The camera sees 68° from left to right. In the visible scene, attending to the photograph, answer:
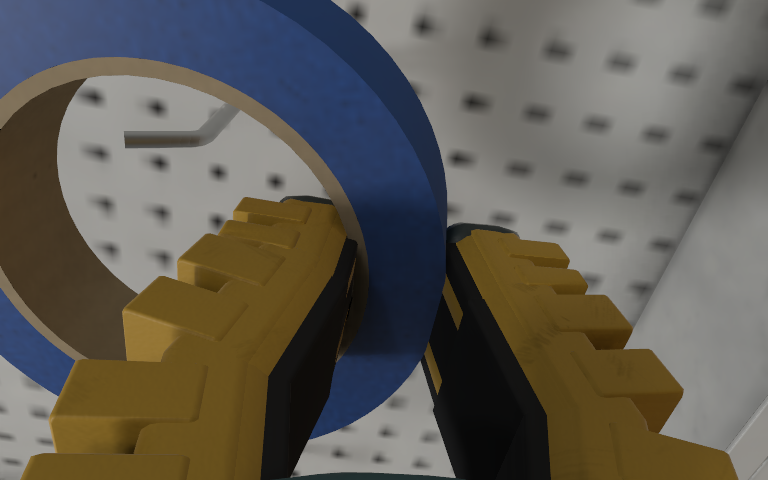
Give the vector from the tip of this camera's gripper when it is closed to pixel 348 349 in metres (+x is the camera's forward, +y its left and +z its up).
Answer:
(0.006, 0.009, -0.011)

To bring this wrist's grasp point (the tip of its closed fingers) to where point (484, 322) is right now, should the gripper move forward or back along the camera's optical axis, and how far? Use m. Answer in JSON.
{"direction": "back", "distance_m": 0.024}

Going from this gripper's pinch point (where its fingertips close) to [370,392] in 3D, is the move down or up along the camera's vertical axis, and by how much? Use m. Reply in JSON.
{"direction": "down", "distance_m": 0.021}

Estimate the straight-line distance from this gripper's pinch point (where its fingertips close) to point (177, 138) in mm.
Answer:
79

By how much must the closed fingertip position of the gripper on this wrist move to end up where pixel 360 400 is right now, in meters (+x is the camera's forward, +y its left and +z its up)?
(0.013, 0.007, -0.024)

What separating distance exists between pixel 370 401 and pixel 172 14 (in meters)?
0.088

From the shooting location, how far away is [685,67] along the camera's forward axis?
21.9cm

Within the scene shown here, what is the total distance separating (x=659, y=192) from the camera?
0.813 feet

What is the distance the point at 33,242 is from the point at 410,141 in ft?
0.304

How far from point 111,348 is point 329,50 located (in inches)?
3.69

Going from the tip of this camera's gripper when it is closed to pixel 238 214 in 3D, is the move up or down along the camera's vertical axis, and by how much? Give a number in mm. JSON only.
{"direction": "up", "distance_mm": 18}

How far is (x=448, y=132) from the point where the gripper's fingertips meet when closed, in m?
0.134

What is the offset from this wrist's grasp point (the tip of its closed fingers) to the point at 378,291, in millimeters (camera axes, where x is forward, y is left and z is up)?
(-3, 3, 3)

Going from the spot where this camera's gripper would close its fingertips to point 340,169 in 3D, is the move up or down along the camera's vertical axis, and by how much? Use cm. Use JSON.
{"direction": "up", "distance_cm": 2.5}

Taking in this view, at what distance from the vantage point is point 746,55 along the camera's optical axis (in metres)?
0.216

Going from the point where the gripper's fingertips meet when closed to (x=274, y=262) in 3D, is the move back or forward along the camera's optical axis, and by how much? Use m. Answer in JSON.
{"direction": "back", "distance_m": 0.025}

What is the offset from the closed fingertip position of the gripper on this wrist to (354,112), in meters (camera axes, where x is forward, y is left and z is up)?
(-0.022, 0.006, 0.034)

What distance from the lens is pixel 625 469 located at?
7.0 centimetres

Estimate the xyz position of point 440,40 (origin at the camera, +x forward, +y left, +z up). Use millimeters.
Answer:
(216, -21, 75)

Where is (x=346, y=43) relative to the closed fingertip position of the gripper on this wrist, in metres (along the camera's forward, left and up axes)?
(-0.019, 0.008, 0.047)
